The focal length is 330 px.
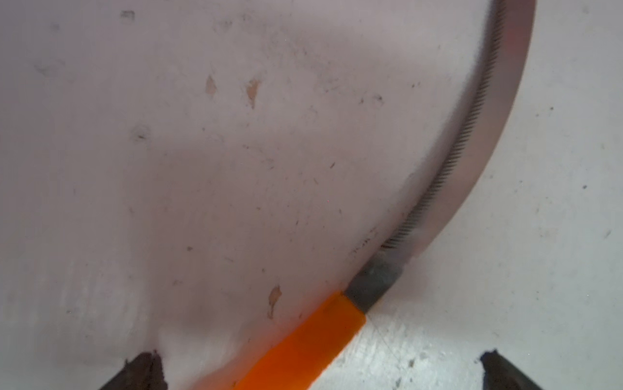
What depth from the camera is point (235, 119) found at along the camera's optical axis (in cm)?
9.9

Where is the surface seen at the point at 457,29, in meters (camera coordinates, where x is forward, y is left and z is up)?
(0.103, -0.047, 0.050)

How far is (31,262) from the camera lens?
9.8 cm

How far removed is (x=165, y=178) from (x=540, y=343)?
0.485 ft

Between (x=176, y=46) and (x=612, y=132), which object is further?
(x=612, y=132)

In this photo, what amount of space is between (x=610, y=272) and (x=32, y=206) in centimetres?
20.1

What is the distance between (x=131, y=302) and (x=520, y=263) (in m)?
0.14

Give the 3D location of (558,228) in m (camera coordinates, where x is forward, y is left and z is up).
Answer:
(0.120, -0.091, -0.012)

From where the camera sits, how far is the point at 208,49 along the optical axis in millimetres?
95

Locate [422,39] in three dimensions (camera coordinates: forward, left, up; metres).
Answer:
(0.102, -0.035, 0.046)

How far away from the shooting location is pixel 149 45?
9.3 centimetres

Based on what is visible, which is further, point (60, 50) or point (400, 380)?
point (400, 380)

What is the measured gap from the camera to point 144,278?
10.3 cm

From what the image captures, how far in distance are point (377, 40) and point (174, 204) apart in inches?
3.11

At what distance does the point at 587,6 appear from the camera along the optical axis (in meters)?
0.11

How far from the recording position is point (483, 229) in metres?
0.12

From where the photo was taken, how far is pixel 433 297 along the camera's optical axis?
0.384 feet

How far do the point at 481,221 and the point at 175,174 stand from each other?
0.10 meters

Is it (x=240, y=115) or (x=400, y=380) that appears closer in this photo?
(x=240, y=115)

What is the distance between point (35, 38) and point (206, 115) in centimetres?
4.9

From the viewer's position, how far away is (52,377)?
104 mm
